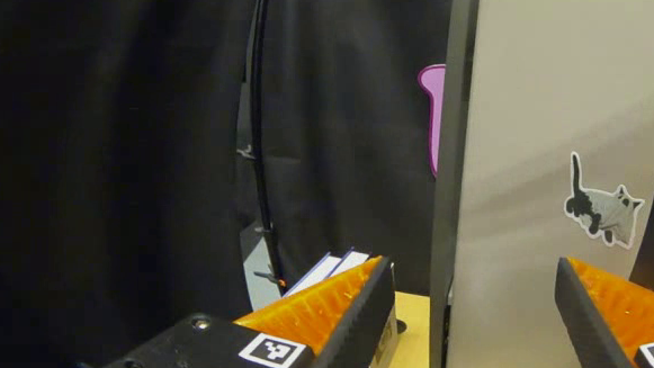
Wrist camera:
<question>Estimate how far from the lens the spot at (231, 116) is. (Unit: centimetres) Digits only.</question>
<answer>69.0</answer>
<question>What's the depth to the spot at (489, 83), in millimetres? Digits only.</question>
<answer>232</answer>
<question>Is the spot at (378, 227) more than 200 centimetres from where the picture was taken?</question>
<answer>No</answer>
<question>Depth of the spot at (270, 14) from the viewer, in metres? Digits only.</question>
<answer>0.645</answer>
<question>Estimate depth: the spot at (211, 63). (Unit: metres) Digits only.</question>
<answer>0.618</answer>
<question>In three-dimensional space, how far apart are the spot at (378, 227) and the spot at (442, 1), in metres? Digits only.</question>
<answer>0.535</answer>
